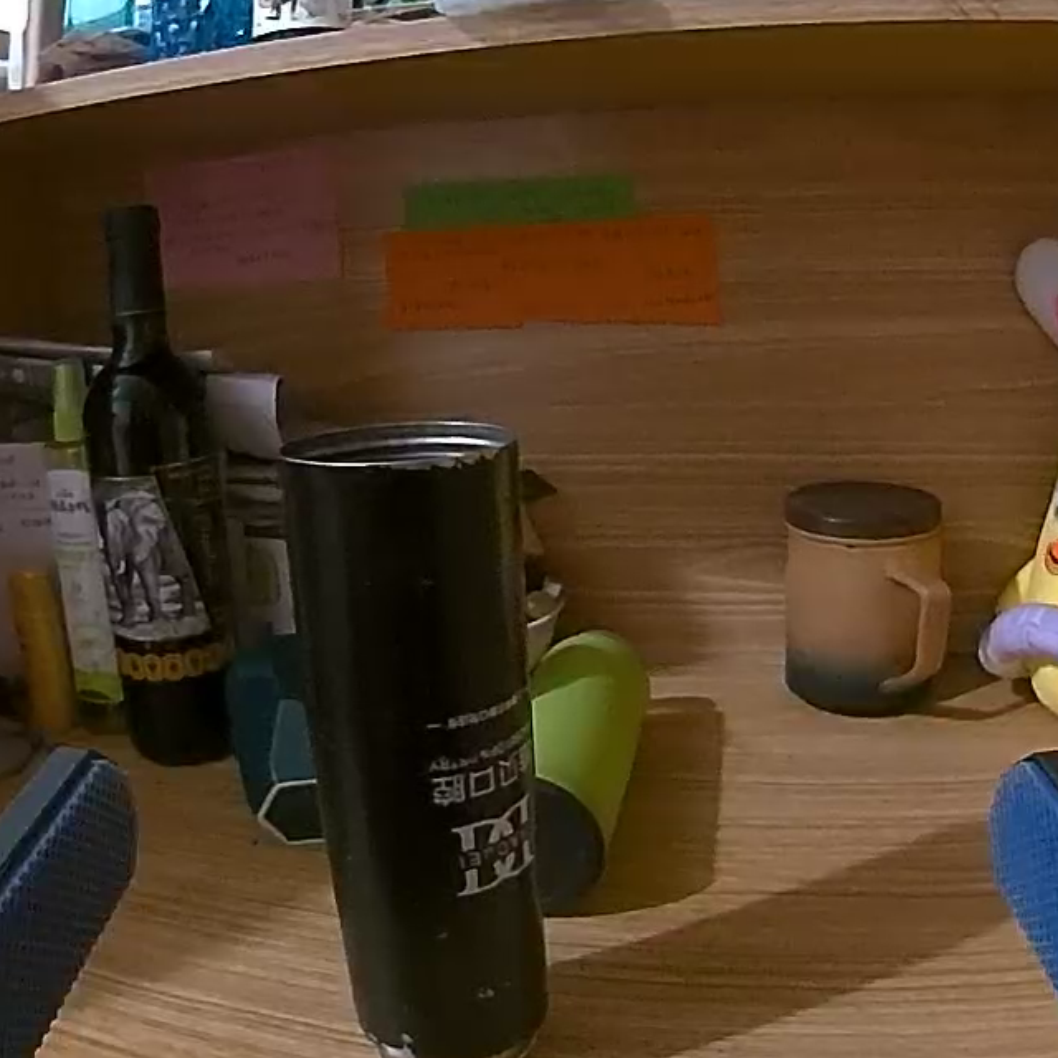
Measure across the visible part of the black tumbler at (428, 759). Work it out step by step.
Physical size ≈ 5.8 cm
Opposite edges: (316, 766), (529, 754)
Size in pixels = sqrt((529 - 316)^2 + (766 - 754)^2) = 213 px
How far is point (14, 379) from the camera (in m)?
0.544
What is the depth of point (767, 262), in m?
0.589
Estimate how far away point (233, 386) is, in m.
0.538
